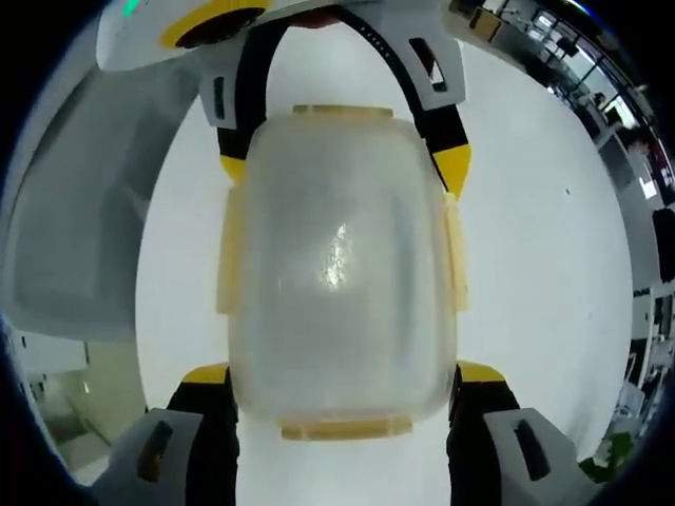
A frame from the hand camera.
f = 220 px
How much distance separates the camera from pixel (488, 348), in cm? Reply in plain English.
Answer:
In this image, the depth of pixel (488, 348) is roughly 15.9 centimetres.
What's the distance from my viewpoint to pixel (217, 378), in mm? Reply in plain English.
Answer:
The distance between the lens and pixel (217, 378) is 74 millimetres.
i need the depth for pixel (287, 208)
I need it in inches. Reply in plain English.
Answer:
From the viewpoint of this photo, pixel (287, 208) is 3.7 inches away.
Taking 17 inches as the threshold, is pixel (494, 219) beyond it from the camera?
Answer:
no
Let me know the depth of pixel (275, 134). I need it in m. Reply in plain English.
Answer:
The z-distance from the camera to pixel (275, 134) is 0.102 metres.
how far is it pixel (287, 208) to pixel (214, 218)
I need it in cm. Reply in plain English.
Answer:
The direct distance between pixel (287, 208) and pixel (214, 218) works out to 11.6 centimetres.
